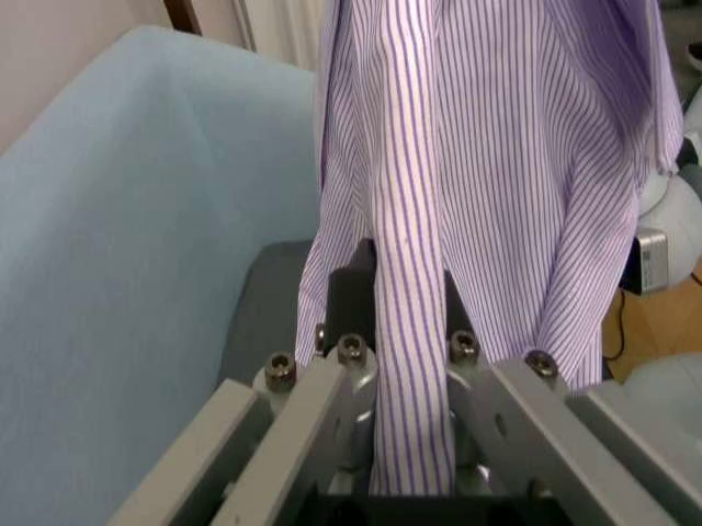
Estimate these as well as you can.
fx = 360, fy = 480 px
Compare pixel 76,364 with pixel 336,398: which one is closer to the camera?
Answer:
pixel 336,398
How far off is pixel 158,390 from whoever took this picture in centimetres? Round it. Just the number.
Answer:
54
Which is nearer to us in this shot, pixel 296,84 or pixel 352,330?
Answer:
pixel 352,330
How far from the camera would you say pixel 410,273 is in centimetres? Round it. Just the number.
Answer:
10
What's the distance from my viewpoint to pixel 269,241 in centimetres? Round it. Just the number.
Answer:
79
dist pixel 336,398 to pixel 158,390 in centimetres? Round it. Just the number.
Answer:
56
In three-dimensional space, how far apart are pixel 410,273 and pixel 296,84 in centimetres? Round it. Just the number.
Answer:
56
